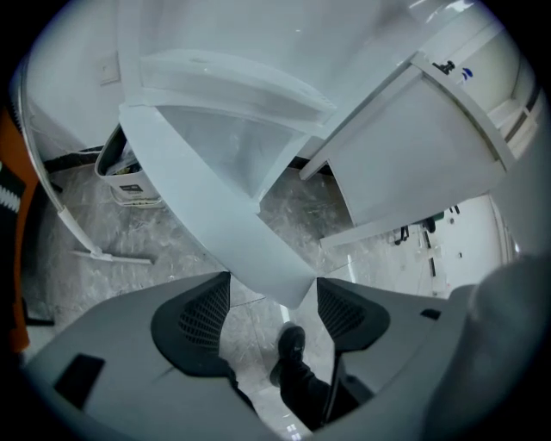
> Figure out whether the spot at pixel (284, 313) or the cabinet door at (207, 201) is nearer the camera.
the cabinet door at (207, 201)
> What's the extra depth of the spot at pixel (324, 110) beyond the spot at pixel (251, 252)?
0.049 m
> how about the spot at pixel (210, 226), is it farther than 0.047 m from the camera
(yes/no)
yes
